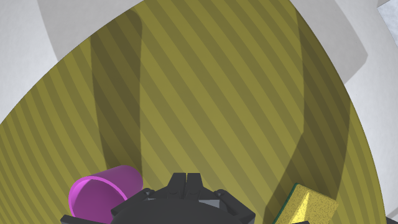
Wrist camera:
Operator: From the camera, how far is the cup? Tell me briefly.
Robot: Looks like 21 centimeters.
Operator: Report the horizontal and vertical correction that brings the gripper in line with the cup. Answer in a sentence.
Robot: Move 11 centimeters to the left and 7 centimeters down.
